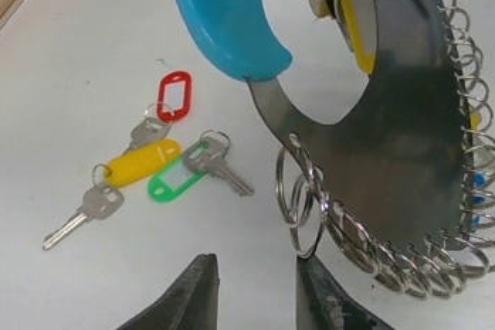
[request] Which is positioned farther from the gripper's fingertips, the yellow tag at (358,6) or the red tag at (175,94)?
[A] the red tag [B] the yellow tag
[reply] A
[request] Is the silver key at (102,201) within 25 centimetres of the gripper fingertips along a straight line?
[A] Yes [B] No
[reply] A
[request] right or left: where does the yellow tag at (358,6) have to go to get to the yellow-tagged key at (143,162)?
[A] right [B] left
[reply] B
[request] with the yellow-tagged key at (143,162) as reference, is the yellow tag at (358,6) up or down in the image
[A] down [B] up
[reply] B
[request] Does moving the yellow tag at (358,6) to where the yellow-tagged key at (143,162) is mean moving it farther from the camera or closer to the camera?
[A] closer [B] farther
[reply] B
